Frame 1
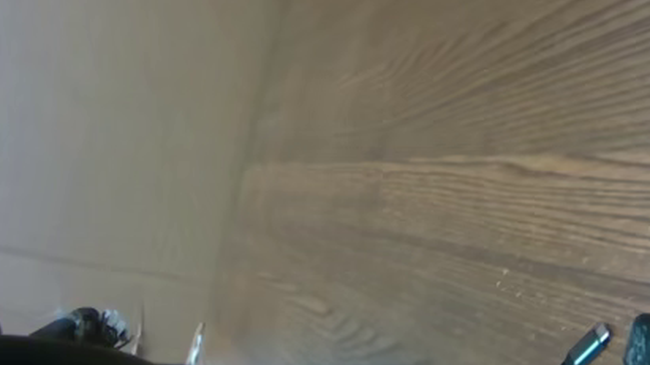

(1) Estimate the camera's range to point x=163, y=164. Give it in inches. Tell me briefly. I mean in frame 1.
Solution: Looking through the camera, point x=163, y=164 is about 37.4 inches away.
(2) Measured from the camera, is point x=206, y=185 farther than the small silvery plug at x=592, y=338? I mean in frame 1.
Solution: Yep.
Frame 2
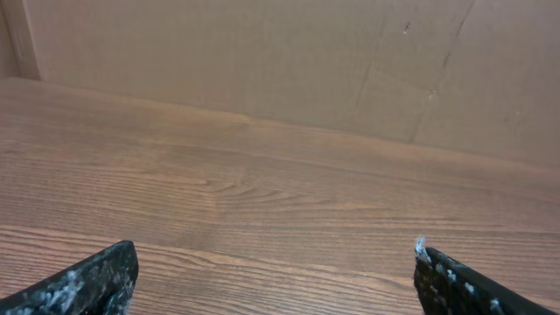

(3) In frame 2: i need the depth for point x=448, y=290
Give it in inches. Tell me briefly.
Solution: The depth of point x=448, y=290 is 3.1 inches.
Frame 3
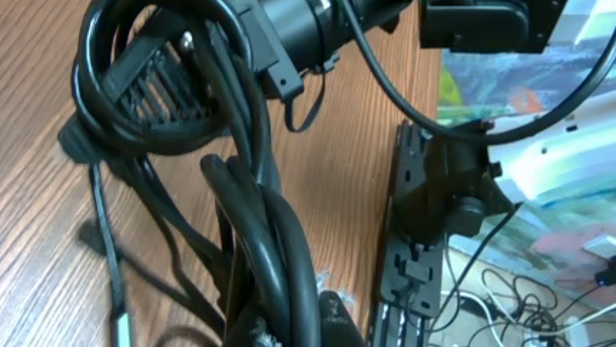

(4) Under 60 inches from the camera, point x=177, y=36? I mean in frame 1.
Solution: Yep.
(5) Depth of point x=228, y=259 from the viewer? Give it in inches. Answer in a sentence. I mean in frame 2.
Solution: Judging by eye, point x=228, y=259 is 11.4 inches from the camera.
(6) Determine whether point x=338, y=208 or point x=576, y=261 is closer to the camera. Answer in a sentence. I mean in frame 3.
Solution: From the camera's viewpoint, the closer of point x=338, y=208 and point x=576, y=261 is point x=338, y=208.
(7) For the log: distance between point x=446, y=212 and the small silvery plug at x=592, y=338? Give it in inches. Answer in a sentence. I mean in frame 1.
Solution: The direct distance between point x=446, y=212 and the small silvery plug at x=592, y=338 works out to 6.4 inches.
